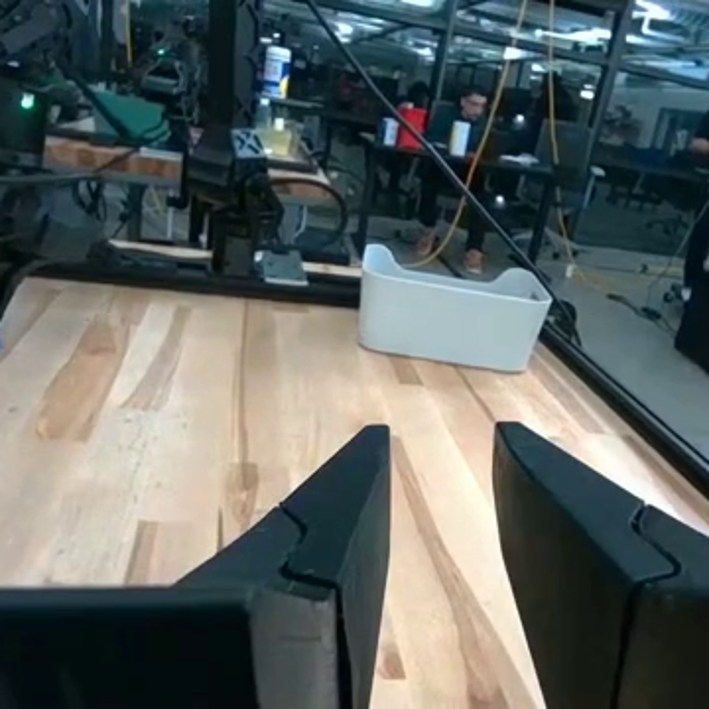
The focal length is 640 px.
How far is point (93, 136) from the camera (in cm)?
174.2
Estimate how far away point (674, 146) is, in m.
4.458
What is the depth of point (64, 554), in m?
0.324
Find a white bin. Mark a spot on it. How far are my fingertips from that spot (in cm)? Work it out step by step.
Where the fingertips would meet: at (460, 464), depth ≈ 10.9 cm
White bin: at (457, 322), depth ≈ 63.8 cm
Forward = object depth − fingertip depth = 63.8 − 10.9 = 52.9 cm
Right of the fingertips ≈ 4.9 cm
Down from the fingertips ≈ -5.1 cm
Straight-line distance = √(forward² + right² + down²) = √(52.9² + 4.9² + (-5.1)²) = 53.4 cm
